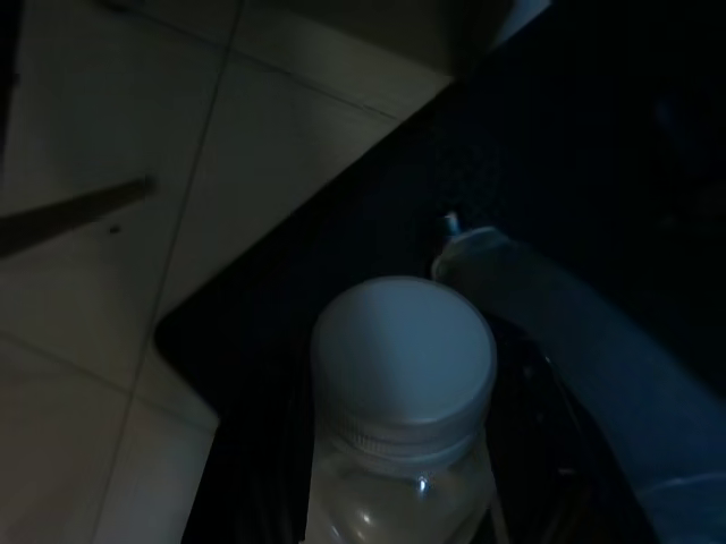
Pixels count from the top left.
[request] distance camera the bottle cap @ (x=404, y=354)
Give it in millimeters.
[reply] 80 mm
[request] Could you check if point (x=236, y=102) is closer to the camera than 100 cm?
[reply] yes
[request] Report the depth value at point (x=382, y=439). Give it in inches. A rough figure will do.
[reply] 3 in
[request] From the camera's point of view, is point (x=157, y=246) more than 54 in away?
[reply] no
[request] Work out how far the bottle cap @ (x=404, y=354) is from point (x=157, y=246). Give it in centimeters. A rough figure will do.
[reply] 65 cm
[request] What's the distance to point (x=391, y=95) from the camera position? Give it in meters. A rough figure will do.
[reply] 0.55 m
